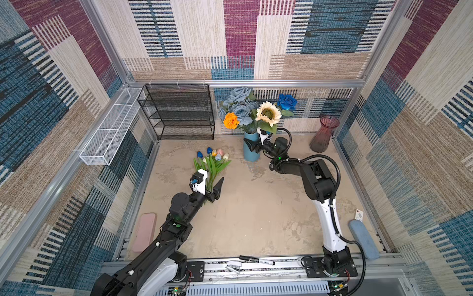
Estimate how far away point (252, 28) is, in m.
0.790
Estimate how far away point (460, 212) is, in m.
0.568
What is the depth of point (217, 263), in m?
0.777
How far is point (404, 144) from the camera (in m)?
0.752
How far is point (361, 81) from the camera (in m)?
0.967
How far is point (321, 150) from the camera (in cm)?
112.9
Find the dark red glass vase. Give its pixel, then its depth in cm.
(320, 142), 108.1 cm
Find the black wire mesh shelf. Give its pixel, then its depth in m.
(176, 111), 1.122 m
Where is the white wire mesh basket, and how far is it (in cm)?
(102, 147), 71.8 cm
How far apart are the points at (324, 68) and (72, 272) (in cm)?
133.2
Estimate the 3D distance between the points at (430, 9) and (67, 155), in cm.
133.0
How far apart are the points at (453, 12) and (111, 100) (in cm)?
127.7
